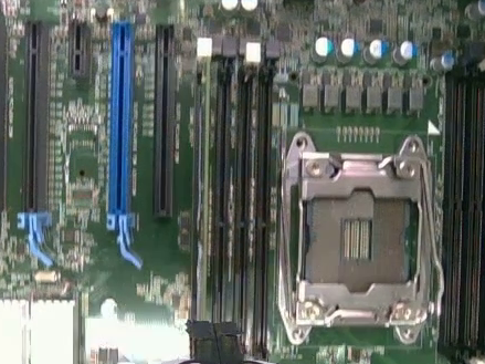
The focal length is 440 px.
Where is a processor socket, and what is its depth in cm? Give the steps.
Position in the image: (357, 269)
Opposite edges: (361, 154), (361, 325)
Apparent size = 325 - 154 = 171 px
True size ≈ 8.4 cm
Distance = focal length · true size / apparent size = 440 · 8.4 / 171 = 21.6 cm
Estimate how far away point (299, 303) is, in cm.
21.1
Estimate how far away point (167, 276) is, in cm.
21.4
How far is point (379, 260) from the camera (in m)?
0.213
